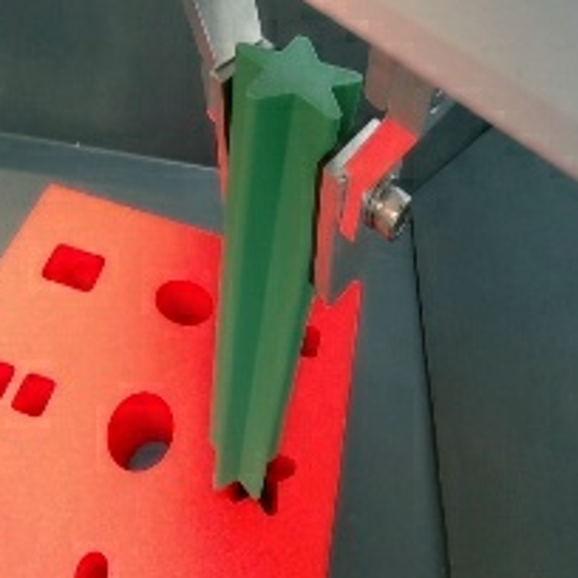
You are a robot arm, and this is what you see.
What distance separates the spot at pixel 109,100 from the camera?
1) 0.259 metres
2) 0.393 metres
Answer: 2)
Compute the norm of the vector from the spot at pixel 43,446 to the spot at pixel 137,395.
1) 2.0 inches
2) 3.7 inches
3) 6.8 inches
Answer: 1)
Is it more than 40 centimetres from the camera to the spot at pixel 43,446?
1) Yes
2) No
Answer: 2)
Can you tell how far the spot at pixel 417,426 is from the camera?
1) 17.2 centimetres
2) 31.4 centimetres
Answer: 2)
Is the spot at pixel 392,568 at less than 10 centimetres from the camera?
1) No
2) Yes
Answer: 1)
